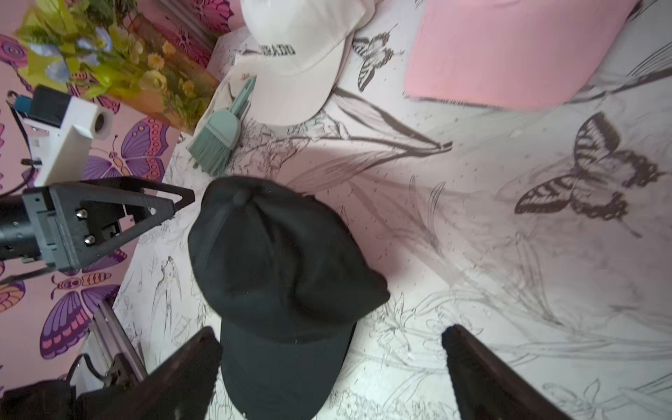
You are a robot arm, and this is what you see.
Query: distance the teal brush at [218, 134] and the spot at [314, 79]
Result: 236 mm
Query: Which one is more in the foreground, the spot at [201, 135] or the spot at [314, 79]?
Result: the spot at [314, 79]
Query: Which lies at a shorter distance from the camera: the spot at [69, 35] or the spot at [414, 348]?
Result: the spot at [414, 348]
